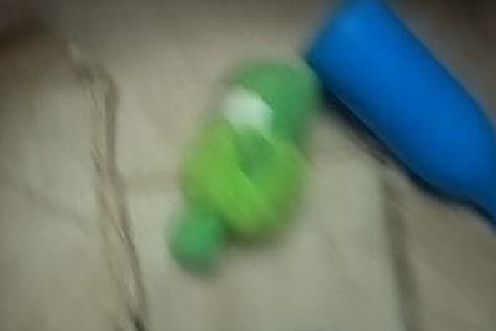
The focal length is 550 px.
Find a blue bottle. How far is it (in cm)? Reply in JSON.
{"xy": [364, 56], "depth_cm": 18.3}
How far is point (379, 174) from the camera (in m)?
0.21
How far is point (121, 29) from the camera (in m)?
0.21
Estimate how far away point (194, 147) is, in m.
0.20
